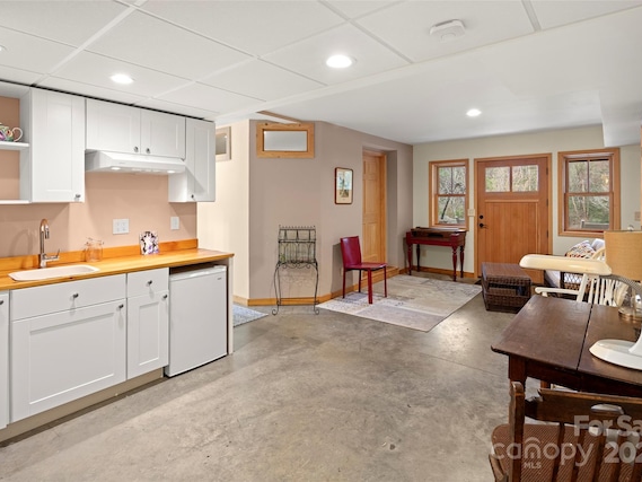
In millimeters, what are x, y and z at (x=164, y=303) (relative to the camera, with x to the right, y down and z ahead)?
(-1205, 478, 3028)

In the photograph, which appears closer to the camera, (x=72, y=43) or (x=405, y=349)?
(x=72, y=43)

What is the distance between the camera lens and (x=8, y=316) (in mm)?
2287

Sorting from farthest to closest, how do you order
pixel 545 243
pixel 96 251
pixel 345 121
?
pixel 545 243
pixel 345 121
pixel 96 251

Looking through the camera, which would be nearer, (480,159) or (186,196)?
(186,196)

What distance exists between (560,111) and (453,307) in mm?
2695

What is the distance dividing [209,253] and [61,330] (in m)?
1.35

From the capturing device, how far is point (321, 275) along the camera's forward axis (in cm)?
526

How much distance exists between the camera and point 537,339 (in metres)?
1.78

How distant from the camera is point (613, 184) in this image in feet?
17.9

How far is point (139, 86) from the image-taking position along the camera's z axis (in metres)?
3.00

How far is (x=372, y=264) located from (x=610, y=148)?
376 cm

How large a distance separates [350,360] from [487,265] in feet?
9.92

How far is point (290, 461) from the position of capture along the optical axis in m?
2.09

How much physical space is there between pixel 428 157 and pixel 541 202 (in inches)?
80.2

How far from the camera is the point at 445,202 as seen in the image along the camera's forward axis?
7064mm

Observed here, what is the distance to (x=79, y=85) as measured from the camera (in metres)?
2.93

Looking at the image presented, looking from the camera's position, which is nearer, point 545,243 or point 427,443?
point 427,443

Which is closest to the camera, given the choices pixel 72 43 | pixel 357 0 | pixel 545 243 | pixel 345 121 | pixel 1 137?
pixel 357 0

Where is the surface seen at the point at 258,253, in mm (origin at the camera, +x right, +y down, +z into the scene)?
(-799, 161, 5062)

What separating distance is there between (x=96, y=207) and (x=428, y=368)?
308cm

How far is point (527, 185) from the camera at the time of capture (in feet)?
20.2

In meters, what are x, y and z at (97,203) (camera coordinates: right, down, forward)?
(-1.87, -0.31, 3.32)
